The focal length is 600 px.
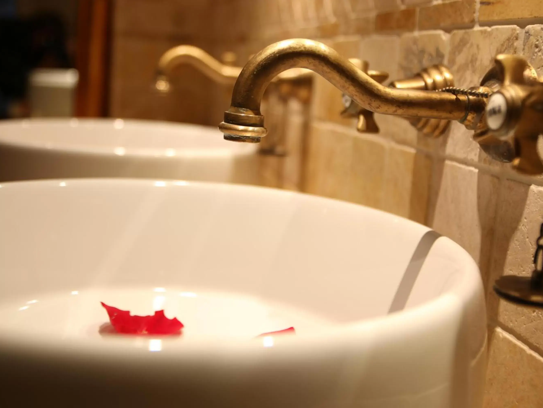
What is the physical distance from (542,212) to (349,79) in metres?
0.16

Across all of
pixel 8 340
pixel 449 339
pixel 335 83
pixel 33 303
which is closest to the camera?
pixel 8 340

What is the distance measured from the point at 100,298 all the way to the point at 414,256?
0.94ft

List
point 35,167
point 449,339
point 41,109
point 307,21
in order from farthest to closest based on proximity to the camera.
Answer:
point 41,109
point 307,21
point 35,167
point 449,339

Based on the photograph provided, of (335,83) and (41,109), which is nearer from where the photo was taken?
(335,83)

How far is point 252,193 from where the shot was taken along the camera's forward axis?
56 centimetres

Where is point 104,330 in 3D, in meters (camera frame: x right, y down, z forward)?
(-0.14, 0.10, 0.49)

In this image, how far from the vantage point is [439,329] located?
0.91 feet

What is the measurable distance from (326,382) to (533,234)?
249mm

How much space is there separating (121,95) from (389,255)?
4.18ft

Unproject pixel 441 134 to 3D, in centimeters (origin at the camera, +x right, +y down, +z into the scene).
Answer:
(16, -7, 56)

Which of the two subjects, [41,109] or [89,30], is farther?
[41,109]

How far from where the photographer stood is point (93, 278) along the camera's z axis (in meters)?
0.56

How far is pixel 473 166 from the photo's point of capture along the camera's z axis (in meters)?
0.51

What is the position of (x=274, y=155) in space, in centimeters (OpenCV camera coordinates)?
(0, -8, 103)

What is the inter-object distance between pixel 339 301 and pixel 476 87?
20 centimetres

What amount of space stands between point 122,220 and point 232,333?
0.51ft

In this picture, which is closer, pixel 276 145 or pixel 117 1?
pixel 276 145

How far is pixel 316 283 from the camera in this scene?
0.52 meters

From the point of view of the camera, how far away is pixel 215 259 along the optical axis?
57 cm

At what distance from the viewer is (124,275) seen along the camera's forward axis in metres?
0.56

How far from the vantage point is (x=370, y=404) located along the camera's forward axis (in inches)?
10.0

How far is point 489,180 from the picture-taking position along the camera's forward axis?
1.59ft
